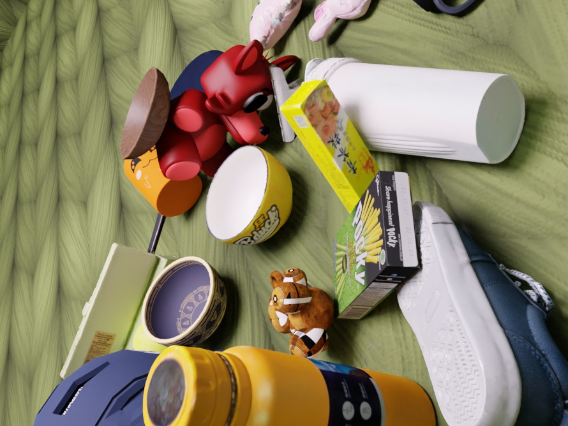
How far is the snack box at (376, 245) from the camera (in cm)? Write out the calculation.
Edge pixels: (377, 171), (377, 304)
True size parallel to the image plane ≈ 11.6 cm
Size in the image = 304 − 171 = 133 px
Focal length ≈ 590 px
Depth = focal length × true size / size in the image = 590 × 11.6 / 133 = 51.5 cm
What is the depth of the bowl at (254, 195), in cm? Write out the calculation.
Edge pixels: (248, 145), (248, 244)
True size parallel to the image plane ≈ 11.7 cm
Size in the image = 244 − 145 = 99 px
Depth = focal length × true size / size in the image = 590 × 11.7 / 99 = 69.7 cm
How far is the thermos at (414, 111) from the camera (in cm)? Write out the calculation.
Edge pixels: (304, 79), (524, 103)
True size parallel to the image plane ≈ 20.8 cm
Size in the image = √((524 − 304)² + (103 − 79)²) = 221 px
Depth = focal length × true size / size in the image = 590 × 20.8 / 221 = 55.5 cm
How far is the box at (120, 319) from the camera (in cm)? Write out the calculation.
Edge pixels: (114, 243), (66, 377)
True size parallel to the image plane ≈ 19.3 cm
Size in the image = √((114 − 66)² + (377 − 243)²) = 142 px
Depth = focal length × true size / size in the image = 590 × 19.3 / 142 = 80.2 cm
